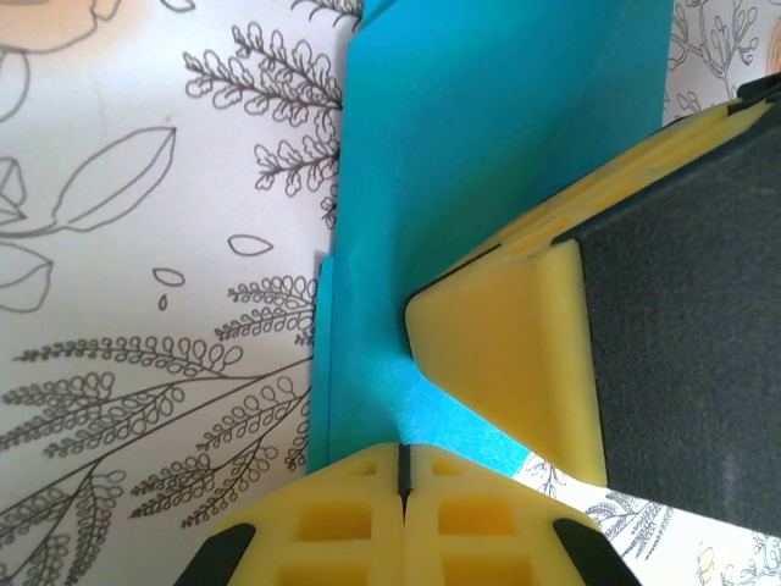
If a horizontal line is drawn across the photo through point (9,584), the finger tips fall above it.
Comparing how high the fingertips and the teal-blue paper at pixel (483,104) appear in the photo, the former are lower.
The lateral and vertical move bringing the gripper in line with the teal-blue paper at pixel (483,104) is 16 mm to the right and 64 mm up.
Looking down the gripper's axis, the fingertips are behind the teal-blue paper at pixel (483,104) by 34 mm.
